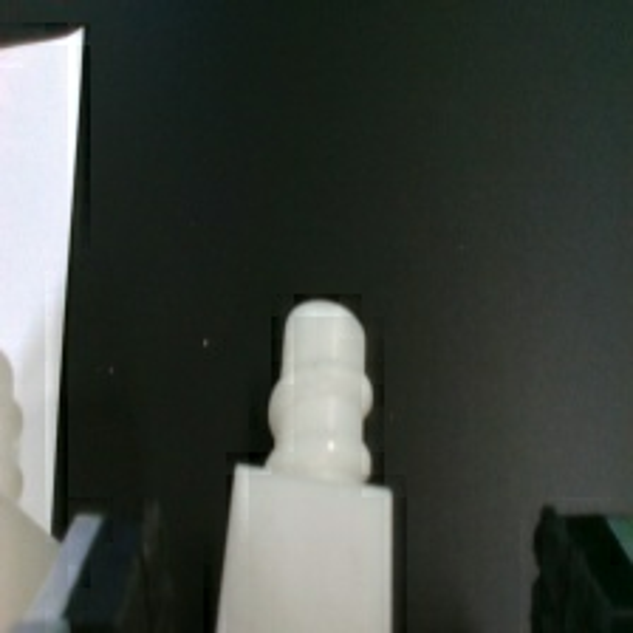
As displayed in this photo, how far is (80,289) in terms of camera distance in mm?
135

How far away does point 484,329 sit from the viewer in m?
0.131

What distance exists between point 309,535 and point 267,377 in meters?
0.049

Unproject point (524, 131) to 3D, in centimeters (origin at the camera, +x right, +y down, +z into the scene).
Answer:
(6.9, -3.4, 15.1)

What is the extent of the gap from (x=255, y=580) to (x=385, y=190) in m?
0.088

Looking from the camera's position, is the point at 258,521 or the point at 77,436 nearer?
the point at 258,521

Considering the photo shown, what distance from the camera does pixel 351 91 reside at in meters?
0.157

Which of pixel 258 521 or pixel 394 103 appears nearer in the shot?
pixel 258 521

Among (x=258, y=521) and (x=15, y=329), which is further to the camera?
(x=15, y=329)

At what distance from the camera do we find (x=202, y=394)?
12.5 centimetres

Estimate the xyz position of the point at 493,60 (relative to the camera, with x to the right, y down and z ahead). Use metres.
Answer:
(0.062, -0.051, 0.161)

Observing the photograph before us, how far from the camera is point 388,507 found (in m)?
0.083

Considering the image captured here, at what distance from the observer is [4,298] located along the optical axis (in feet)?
0.438

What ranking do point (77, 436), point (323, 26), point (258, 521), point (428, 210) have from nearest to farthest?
point (258, 521) < point (77, 436) < point (428, 210) < point (323, 26)

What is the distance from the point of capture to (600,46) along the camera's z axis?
0.162m

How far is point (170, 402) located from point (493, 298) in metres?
0.095

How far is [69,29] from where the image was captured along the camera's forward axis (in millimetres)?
166

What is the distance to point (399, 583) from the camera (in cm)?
11.0

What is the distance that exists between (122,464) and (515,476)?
10.4cm

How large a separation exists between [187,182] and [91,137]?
3.6 centimetres

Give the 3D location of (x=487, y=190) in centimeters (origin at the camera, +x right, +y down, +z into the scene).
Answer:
(5.4, -2.2, 14.5)

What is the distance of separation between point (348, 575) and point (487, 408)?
61mm

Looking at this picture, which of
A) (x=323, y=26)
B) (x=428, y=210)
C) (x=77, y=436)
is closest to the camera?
(x=77, y=436)
